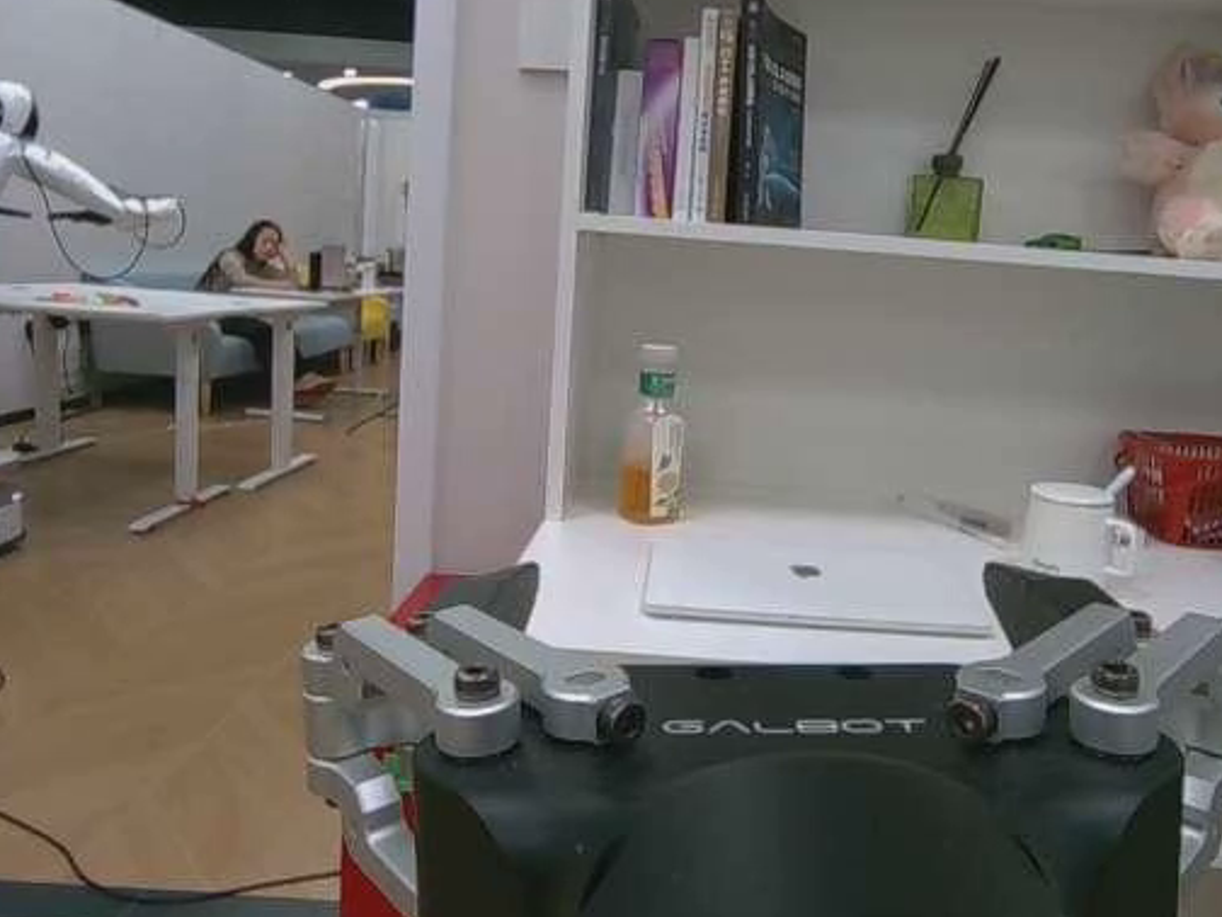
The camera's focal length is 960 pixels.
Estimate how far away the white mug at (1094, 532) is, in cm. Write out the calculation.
Actual span ≈ 11.3 cm
Edge pixels: (1024, 523), (1144, 540)
Span in pixels = √((1144 − 1024)² + (540 − 523)²) = 121 px
Distance = focal length × actual span ÷ span in pixels = 960 × 11.3 ÷ 121 = 89.7 cm
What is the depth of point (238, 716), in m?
2.033
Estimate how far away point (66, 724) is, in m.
1.957
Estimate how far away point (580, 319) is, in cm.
109.6
